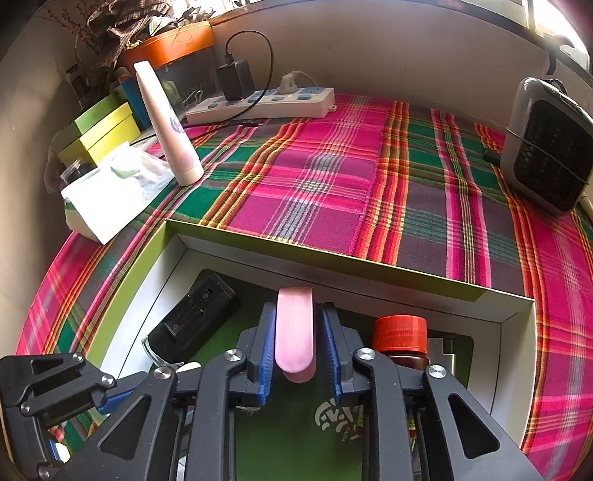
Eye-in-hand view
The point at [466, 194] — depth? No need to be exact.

17 cm.

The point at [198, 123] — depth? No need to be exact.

36 cm.

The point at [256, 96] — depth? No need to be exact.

33 cm.

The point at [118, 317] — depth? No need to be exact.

12 cm.

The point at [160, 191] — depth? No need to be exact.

24 cm.

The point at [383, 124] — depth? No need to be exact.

26 cm.

